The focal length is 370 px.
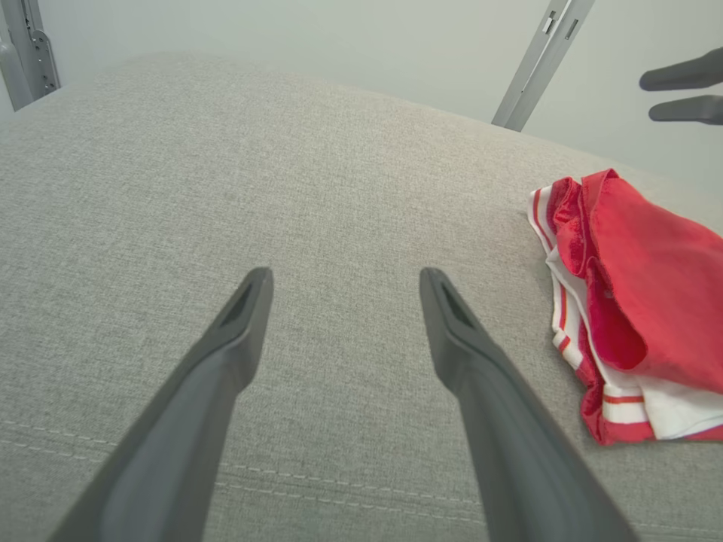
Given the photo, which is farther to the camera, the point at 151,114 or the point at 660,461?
the point at 151,114

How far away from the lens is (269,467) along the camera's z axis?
157mm

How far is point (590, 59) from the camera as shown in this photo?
0.71 metres

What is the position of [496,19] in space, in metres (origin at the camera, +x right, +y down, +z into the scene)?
(0.250, -0.464, 0.666)

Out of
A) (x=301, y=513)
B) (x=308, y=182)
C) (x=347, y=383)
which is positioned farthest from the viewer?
(x=308, y=182)

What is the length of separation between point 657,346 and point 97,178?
331 mm

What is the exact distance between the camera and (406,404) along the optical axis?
184 millimetres

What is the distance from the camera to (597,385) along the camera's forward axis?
0.20 m

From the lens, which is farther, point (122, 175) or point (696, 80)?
point (122, 175)

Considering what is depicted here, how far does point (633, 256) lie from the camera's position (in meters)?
0.24

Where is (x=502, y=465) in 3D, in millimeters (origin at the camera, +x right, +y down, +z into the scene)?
(24, 33, 63)

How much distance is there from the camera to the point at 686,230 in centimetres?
25.9

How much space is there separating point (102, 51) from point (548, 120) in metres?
0.96

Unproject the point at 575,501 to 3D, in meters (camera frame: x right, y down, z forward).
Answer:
(0.032, 0.034, 0.056)

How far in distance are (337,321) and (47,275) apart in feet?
0.49

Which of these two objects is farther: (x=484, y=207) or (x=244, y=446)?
(x=484, y=207)

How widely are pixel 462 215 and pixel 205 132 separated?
0.21m

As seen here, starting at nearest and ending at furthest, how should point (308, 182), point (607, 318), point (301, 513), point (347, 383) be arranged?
point (301, 513), point (347, 383), point (607, 318), point (308, 182)

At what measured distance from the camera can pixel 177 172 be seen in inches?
9.40

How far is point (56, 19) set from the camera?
2.117 ft

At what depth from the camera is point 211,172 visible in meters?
0.25

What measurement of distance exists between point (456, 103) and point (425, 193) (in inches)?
22.74

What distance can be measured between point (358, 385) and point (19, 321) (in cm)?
16.2
